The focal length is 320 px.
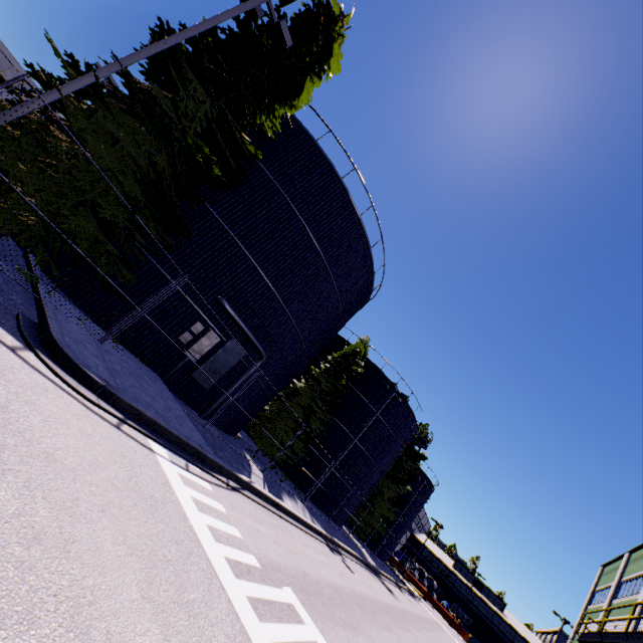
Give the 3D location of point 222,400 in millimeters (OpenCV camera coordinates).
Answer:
(-4415, 3519, 14344)

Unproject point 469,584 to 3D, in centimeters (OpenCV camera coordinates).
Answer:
(3120, 5531, 6769)

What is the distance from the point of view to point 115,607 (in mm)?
2768

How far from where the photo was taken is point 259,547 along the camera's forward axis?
23.4 ft

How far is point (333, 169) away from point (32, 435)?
15236 mm

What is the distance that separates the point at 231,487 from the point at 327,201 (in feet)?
41.6

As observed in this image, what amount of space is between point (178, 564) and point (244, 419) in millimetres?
13975

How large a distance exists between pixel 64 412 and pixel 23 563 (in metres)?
2.89

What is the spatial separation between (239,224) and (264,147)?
3.89 m

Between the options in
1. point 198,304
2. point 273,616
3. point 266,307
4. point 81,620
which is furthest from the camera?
point 266,307

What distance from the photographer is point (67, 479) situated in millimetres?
3609

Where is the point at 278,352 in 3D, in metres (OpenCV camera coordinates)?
(-2.17, 1.56, 16.34)

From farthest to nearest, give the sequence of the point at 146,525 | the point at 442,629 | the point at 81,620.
1. the point at 442,629
2. the point at 146,525
3. the point at 81,620

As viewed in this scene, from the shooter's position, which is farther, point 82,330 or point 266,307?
point 266,307

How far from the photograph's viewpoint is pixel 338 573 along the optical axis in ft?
39.8

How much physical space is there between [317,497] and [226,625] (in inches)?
1000

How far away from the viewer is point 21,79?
20.4ft

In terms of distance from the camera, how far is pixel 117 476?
4.54 m

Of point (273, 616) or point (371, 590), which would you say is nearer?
point (273, 616)

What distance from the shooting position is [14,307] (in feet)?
20.8

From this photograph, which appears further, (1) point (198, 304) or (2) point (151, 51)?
(1) point (198, 304)

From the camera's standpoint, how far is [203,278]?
13094mm

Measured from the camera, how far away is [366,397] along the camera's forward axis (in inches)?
1145
